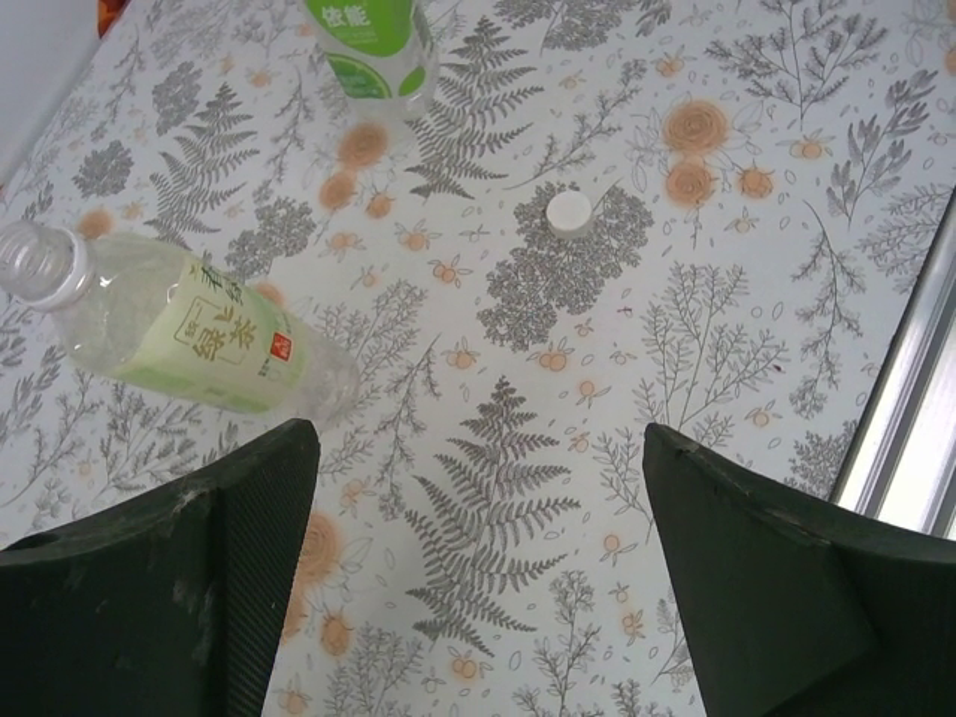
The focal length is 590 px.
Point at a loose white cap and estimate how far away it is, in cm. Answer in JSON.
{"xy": [569, 212], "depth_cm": 37.2}
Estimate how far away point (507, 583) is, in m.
0.332
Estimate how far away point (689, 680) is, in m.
0.297
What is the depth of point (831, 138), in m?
0.354
